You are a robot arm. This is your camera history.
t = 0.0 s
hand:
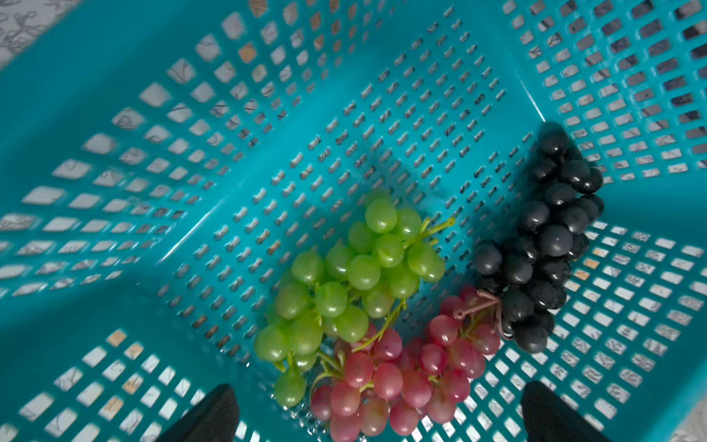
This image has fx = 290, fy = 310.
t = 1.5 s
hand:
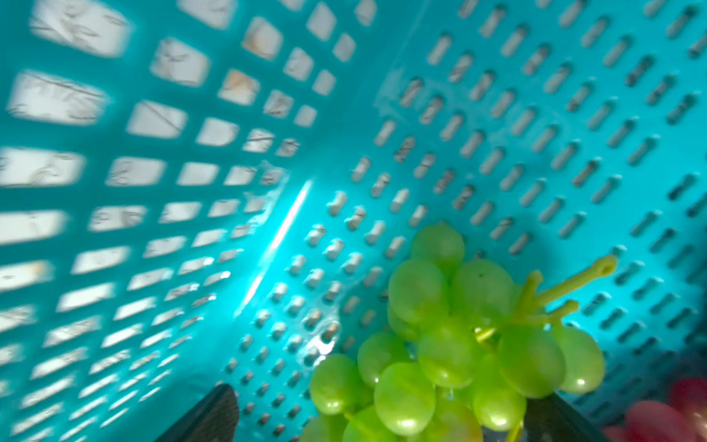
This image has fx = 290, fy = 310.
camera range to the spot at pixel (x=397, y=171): 11 centimeters
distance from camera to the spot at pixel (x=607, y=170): 9 centimeters
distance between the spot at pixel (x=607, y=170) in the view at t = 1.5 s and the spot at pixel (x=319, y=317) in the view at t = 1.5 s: 12 centimeters
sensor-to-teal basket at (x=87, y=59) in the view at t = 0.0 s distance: 8 centimeters
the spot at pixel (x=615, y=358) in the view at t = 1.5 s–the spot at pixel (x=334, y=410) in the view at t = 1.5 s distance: 11 centimeters
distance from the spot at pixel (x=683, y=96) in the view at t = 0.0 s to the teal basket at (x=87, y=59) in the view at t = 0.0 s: 26 centimeters
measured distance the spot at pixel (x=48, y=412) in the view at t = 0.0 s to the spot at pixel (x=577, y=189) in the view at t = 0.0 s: 30 centimeters
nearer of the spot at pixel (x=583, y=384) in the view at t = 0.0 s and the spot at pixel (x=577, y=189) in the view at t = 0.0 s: the spot at pixel (x=583, y=384) in the view at t = 0.0 s
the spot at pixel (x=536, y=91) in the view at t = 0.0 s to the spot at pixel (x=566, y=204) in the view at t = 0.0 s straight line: 8 centimeters
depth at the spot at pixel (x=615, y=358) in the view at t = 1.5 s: 11 centimeters
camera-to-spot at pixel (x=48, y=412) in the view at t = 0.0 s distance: 13 centimeters
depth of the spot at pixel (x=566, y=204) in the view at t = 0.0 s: 18 centimeters
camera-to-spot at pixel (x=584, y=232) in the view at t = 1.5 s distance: 10 centimeters
